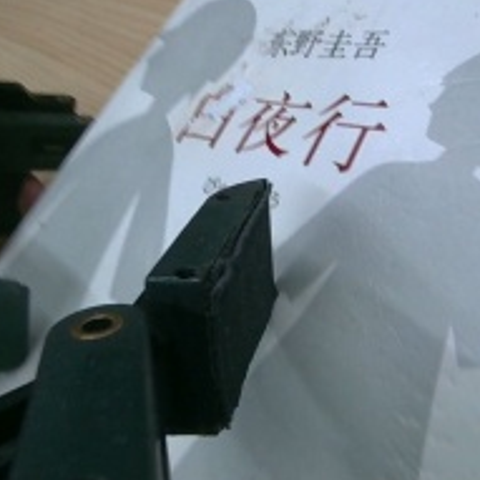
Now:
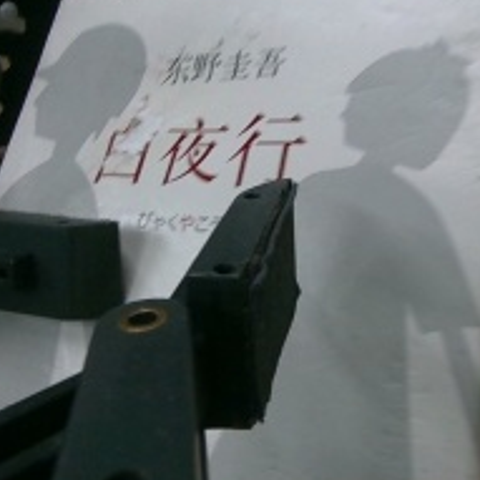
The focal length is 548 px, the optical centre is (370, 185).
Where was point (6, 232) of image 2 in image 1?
moved
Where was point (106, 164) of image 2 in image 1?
moved
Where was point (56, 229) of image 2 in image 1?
moved
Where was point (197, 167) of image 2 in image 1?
moved
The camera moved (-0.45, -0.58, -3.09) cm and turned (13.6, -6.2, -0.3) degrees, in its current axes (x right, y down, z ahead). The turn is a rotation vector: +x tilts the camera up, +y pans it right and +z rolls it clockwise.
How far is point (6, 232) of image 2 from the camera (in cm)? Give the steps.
In image 1: it moved, so can't triangulate
Depth by eye ~ 12.9 cm
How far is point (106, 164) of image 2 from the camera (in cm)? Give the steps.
In image 1: it moved, so can't triangulate
Depth by eye ~ 16.8 cm
